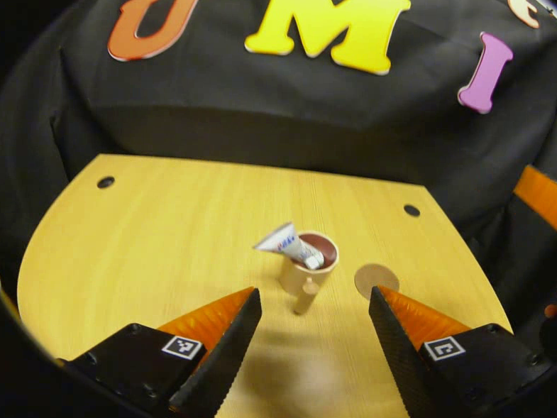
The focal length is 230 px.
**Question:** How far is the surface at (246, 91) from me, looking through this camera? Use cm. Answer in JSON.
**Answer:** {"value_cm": 46.8}

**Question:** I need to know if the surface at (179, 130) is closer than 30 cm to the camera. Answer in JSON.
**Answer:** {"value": false}

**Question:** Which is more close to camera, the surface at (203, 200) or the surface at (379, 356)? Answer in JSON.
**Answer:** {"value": "surface at (379, 356)"}

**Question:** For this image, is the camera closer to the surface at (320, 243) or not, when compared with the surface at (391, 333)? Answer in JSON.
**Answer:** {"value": false}

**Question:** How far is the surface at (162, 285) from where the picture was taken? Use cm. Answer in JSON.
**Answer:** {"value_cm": 36.4}

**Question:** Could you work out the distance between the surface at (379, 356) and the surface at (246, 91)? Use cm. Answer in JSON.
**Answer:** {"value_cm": 68.3}

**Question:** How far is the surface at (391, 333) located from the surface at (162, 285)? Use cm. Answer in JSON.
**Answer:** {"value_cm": 39.9}

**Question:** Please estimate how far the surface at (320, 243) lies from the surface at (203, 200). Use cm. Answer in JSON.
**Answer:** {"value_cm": 35.3}

